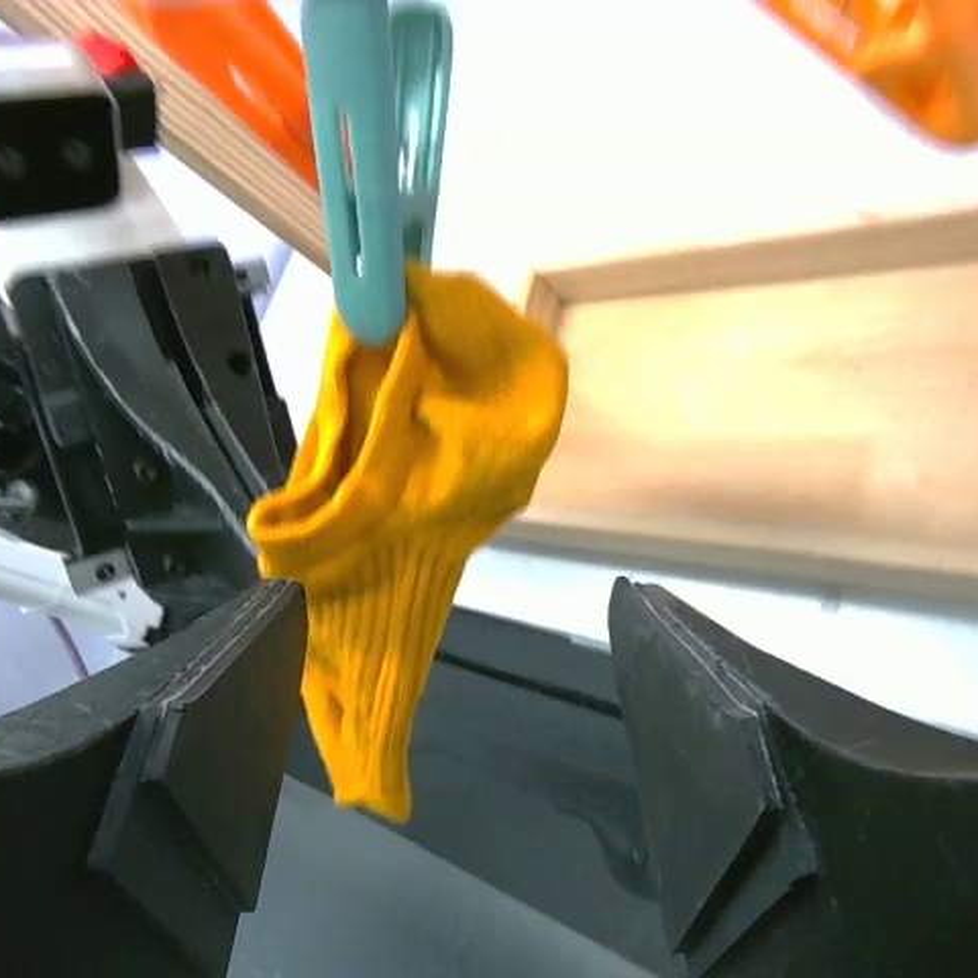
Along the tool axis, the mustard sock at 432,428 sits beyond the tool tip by 39 millimetres.
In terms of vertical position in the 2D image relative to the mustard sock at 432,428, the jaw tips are further down.
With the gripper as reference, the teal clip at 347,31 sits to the left.
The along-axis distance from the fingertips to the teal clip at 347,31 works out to 58 millimetres.
